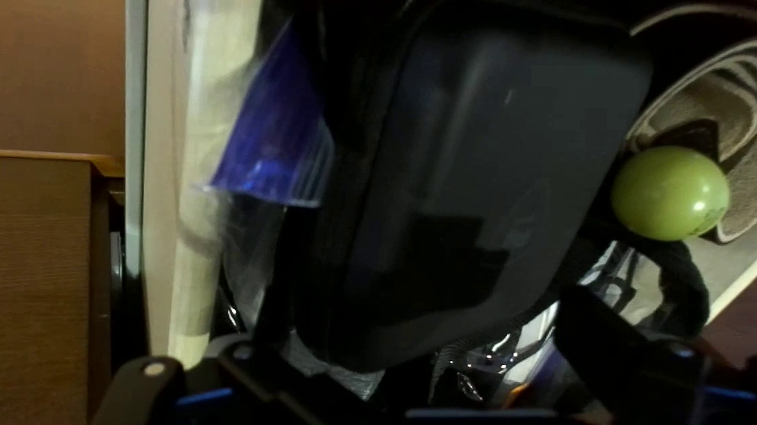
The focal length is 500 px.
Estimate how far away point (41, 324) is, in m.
0.223
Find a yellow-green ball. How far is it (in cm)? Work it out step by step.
Pixel: (669, 189)
Opposite edges: (670, 146), (670, 240)
Apparent span = 240 - 146 = 94 px
Real span ~ 3.6 cm
Depth = focal length * real span / apparent span = 500 * 3.6 / 94 = 19.1 cm
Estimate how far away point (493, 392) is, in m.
0.261
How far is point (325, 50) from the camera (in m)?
0.123
